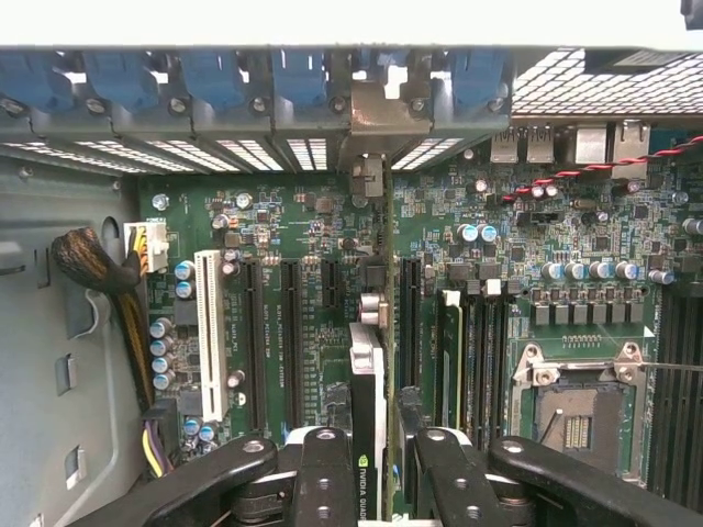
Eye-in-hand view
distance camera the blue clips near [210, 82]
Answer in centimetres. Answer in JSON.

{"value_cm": 9.8}

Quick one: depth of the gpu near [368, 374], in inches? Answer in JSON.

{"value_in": 5.6}

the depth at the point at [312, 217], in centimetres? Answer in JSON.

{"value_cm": 22.1}

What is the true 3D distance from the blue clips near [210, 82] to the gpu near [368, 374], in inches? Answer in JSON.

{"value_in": 3.8}

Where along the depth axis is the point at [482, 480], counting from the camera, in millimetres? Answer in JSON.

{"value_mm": 84}

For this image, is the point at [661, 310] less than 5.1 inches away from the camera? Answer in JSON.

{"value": false}

